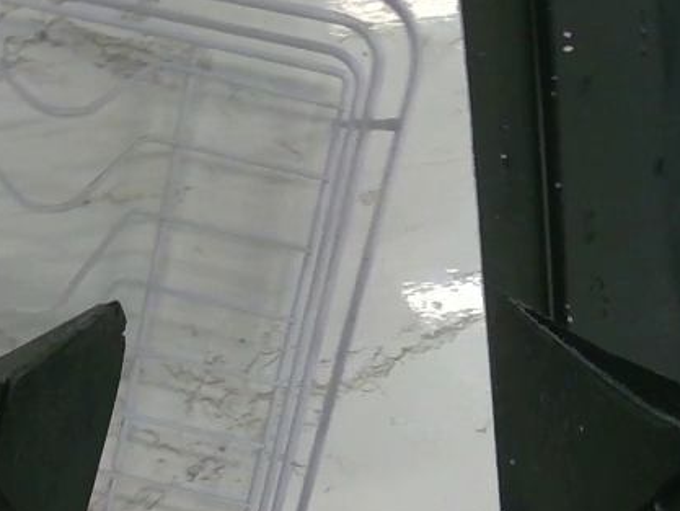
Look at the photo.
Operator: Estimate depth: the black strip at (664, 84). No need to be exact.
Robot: The camera is 27 centimetres from the black strip at (664, 84).
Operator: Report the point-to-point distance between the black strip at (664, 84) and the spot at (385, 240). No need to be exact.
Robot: Somewhere around 13 centimetres.
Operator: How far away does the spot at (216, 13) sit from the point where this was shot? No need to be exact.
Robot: Around 27 centimetres.
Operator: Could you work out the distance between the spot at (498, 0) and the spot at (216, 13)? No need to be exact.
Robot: I get 12 centimetres.
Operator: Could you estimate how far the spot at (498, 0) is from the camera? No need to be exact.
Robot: The depth is 27 centimetres.
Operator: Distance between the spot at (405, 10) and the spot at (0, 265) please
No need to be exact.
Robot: About 21 centimetres, straight-line.
